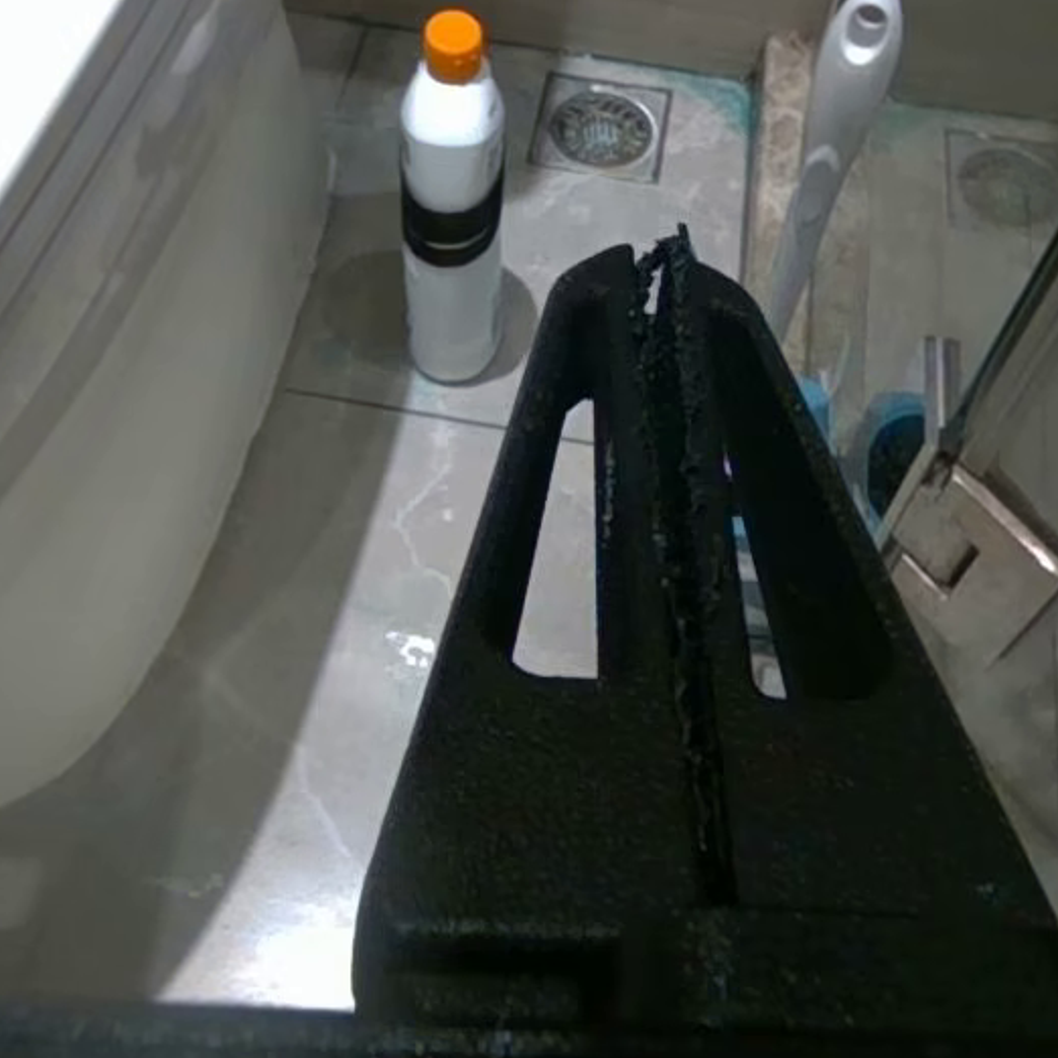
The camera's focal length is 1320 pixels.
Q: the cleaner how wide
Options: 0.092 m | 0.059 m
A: 0.059 m
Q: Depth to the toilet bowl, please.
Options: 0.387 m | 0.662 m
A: 0.662 m
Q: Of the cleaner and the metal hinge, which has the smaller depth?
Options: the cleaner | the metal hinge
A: the metal hinge
